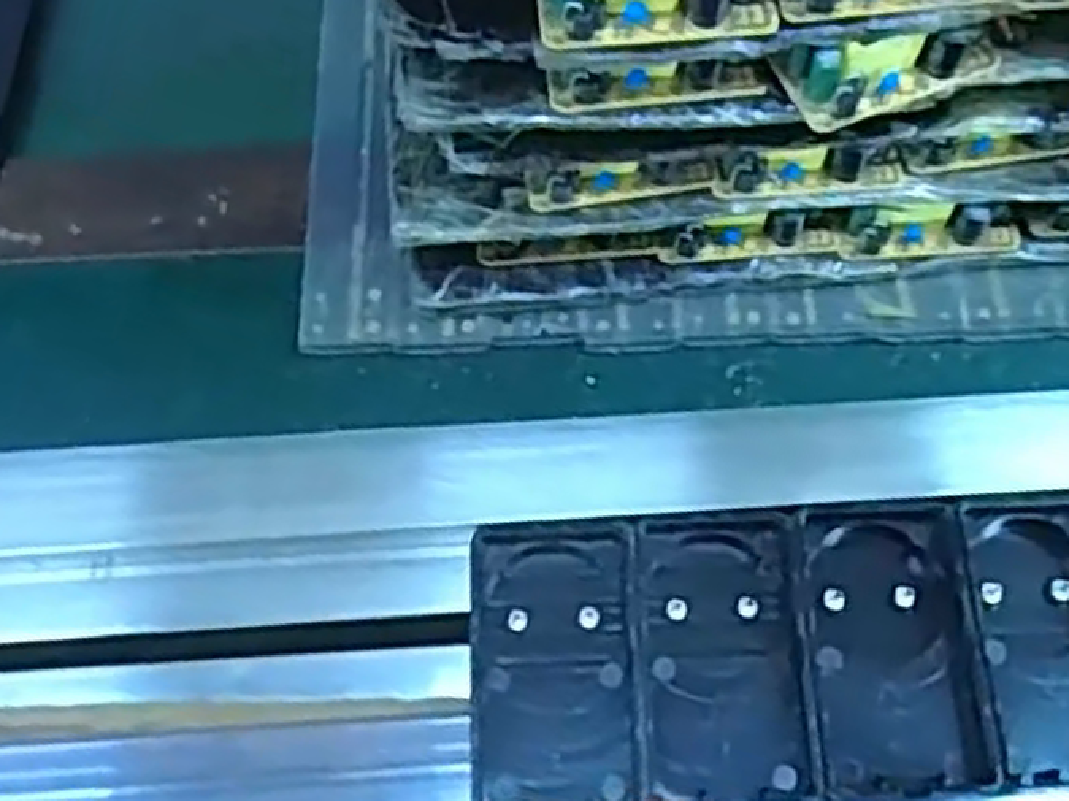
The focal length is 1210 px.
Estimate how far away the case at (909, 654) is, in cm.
31.4
